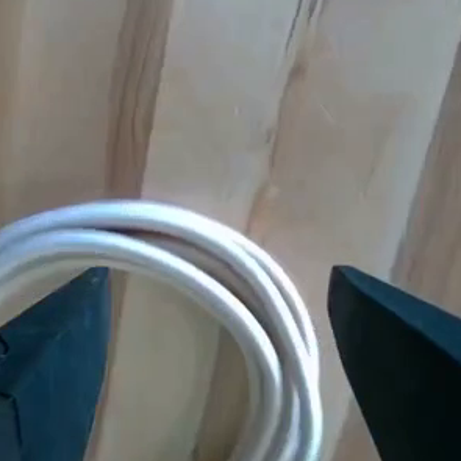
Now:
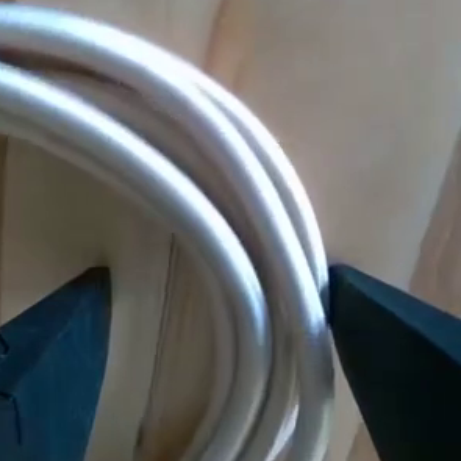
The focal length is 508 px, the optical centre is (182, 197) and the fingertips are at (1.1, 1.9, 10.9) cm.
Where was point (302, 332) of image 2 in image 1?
[301, 385]
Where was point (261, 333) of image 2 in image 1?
[277, 380]
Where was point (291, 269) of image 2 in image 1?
[293, 344]
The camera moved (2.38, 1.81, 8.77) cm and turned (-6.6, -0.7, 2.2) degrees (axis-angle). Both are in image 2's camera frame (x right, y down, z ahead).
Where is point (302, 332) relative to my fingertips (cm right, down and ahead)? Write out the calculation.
Match in image 1: (301, 385)
Lens distortion: small
Corrected for the turn = (301, 385) rotated by (6.6, 0.7, -2.2) degrees = (309, 317)
Parallax in y = 317 - 332 = -15 px
Pixels from centre = 317 - 197 = 120 px
Depth = (focal length * move down - pixels from centre * move ahead) / parallax = (508 * 1.81 - 120 * 8.77) / (-15) = (919.48 - 1052.4) / (-15) = -132.92 / (-15) = 8.9 cm
Right of the camera = (x - centre x) * depth / focal length = (302 - 182) * 8.9 / 508 = 2.1 cm
Down from the camera = (y - centre y) * depth / focal length = (332 - 197) * 8.9 / 508 = 2.4 cm
From the fingertips = (right, down, depth) - fingertips = (2.1, 2.4, 8.9) - (1.1, 1.9, 10.9) = (1.0, 0.5, -2.0) cm
Between the fingers? yes
